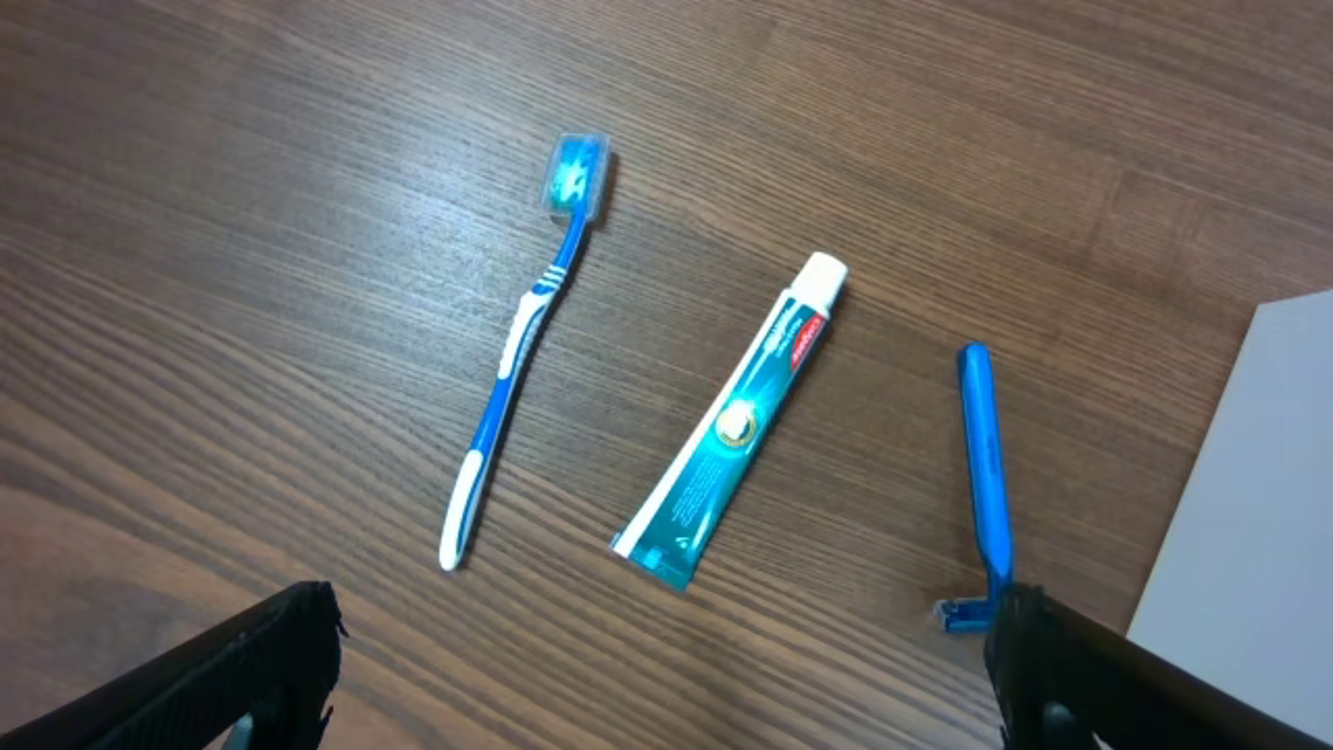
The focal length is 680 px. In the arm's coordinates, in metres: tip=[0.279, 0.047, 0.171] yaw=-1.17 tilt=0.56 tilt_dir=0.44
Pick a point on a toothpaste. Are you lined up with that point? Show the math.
Toothpaste: at (659, 542)
Spot straight below the gripper: (672, 507)
Gap right in the image ≈ -0.006 m
Gap up in the image ≈ -0.014 m
Image right, in the arm's axes = (cos(yaw), sin(yaw)) = (cos(-1.17), sin(-1.17)) = (0.390, -0.921)
Image up, in the arm's axes = (-sin(yaw), cos(yaw)) = (0.921, 0.390)
Move = gap right * image right + gap up * image up = -0.006 * (0.390, -0.921) + (-0.014) * (0.921, 0.390) = (-0.015, 0.000) m
Target = tip + move = (0.279, 0.047) + (-0.015, 0.000) = (0.264, 0.047) m
Distance to move = sqrt((-0.015)^2 + 0.000^2) = 0.015 m
Lined up (within 0.02 m)? 0.015 < 0.02, so yes
